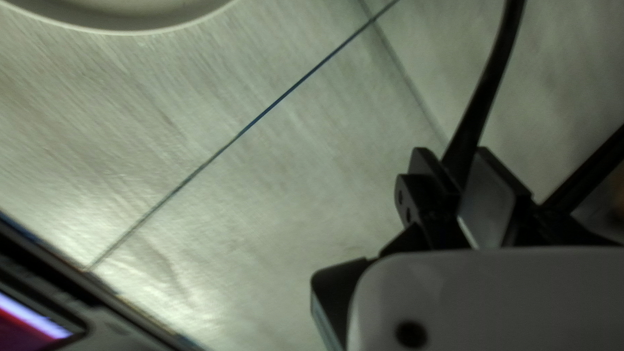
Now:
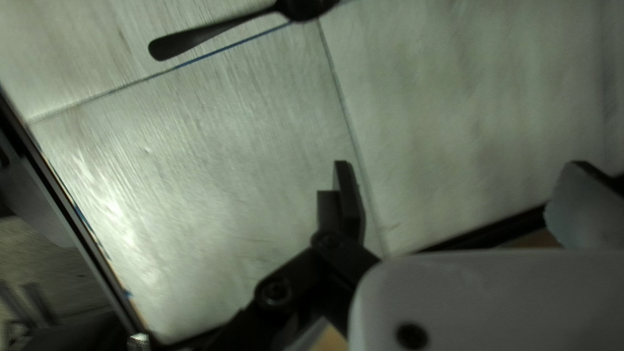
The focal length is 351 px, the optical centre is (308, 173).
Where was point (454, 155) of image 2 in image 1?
[534, 125]
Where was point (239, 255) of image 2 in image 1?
hidden
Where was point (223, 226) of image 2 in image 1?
hidden
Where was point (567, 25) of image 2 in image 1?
out of view
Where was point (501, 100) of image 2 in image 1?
[565, 55]
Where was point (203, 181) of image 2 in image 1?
[303, 247]
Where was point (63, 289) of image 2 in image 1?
out of view
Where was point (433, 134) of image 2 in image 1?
[512, 111]
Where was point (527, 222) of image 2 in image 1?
[613, 165]
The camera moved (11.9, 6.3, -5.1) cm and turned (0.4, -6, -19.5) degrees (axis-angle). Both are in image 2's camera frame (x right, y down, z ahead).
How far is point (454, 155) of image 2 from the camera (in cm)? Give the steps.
In image 1: (534, 125)
Lens distortion: small
With the camera's turn undone = (534, 125) rotated by (-0.4, 6, 19.5) degrees = (592, 215)
Disparity in x = 592 − 454 = 138 px
Pixels from centre = 592 − 308 = 284 px
Depth = (focal length × move right − pixels from centre × move ahead) / disparity = (351 × 11.9 − 284 × (-5.1)) / 138 = (4176.9 − (-1448.4)) / 138 = 5625.3 / 138 = 40.8 cm
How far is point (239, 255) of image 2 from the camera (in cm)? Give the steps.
In image 1: hidden, so can't triangulate
Depth ≈ 41.4 cm
